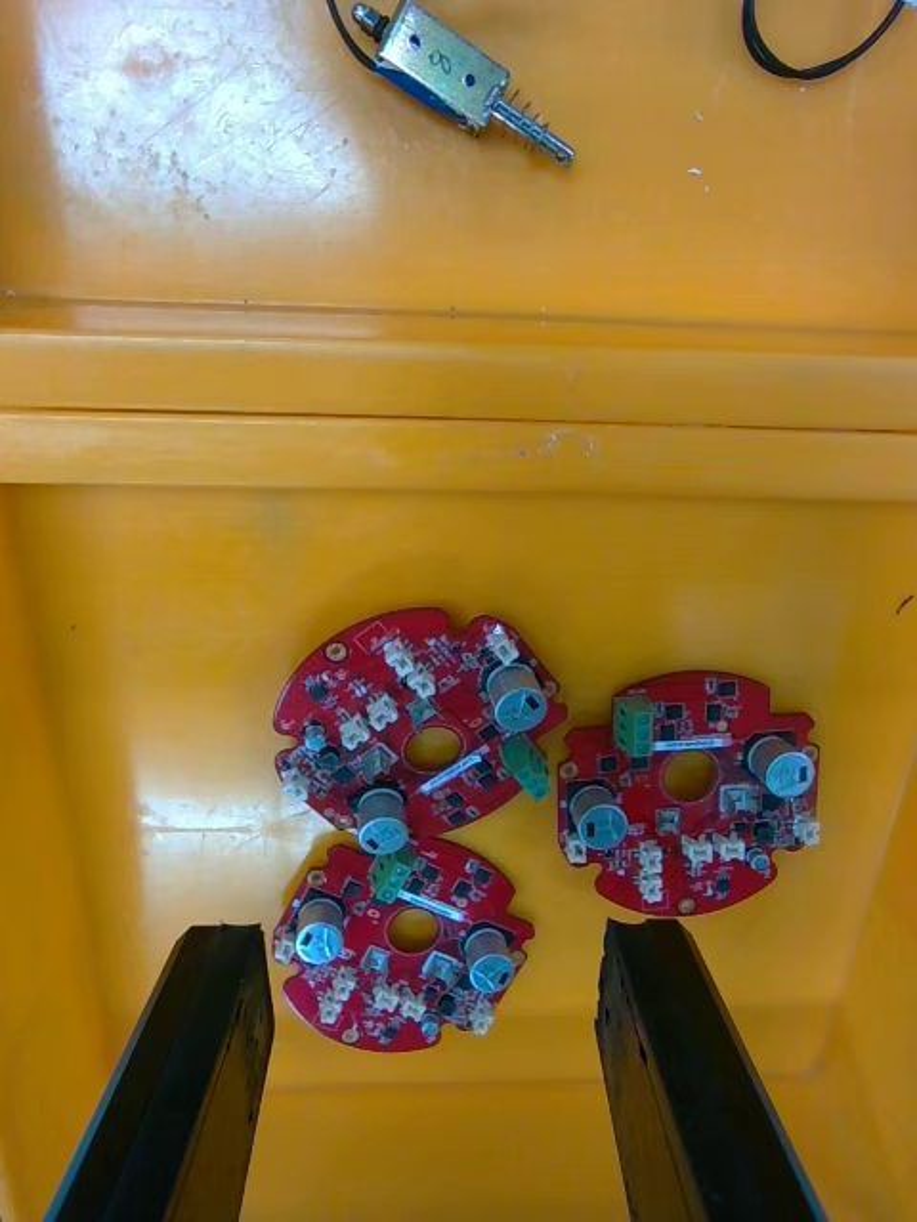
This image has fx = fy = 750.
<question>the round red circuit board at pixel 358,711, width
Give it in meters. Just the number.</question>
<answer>0.093</answer>
